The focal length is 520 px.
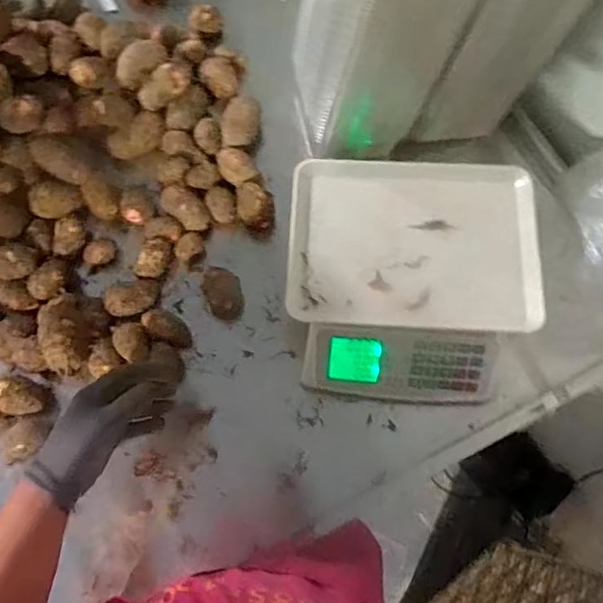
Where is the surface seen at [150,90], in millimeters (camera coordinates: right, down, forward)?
(-201, -282, 687)

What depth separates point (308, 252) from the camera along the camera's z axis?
23.73 inches

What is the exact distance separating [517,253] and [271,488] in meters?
0.387

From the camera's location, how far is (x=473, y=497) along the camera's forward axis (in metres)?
1.305

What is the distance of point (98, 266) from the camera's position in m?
0.677

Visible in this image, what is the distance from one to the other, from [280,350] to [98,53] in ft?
1.617

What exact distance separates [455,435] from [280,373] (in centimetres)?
22.2

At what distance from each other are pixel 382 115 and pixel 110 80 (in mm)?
389

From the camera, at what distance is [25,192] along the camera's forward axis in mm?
667

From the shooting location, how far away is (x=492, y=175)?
62.3cm

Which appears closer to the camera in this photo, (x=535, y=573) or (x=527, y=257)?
(x=527, y=257)

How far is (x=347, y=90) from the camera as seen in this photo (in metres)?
0.601

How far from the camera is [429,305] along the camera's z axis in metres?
0.588

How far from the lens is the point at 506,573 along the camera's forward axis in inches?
43.03

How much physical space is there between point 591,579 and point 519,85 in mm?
790

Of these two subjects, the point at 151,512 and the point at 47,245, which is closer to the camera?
the point at 151,512

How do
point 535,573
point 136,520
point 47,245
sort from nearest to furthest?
point 136,520 < point 47,245 < point 535,573

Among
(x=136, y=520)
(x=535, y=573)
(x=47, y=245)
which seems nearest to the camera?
(x=136, y=520)

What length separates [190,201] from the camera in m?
0.677

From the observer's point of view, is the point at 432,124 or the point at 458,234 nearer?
the point at 458,234

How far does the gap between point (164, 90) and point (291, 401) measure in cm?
44.3

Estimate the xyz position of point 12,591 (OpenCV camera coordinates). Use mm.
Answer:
(-223, 224, 389)

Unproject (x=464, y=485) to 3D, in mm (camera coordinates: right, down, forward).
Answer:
(412, 468, 1321)
